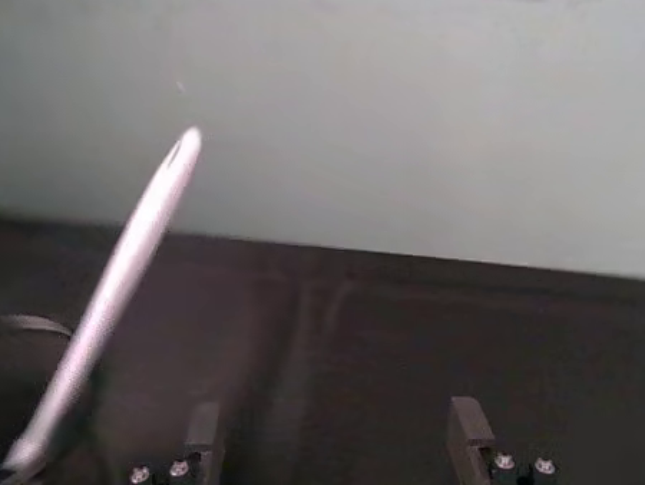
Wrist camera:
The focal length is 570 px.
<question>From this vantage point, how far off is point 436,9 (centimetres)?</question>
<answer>Its depth is about 61.9 centimetres.</answer>
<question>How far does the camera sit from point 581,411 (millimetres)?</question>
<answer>Point 581,411 sits about 311 millimetres away.</answer>
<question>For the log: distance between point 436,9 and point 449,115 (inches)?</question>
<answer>Estimated: 4.9 inches.</answer>
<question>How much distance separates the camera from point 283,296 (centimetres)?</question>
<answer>Somewhere near 39.4 centimetres.</answer>
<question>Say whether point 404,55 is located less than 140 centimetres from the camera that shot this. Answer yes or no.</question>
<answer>Yes.</answer>
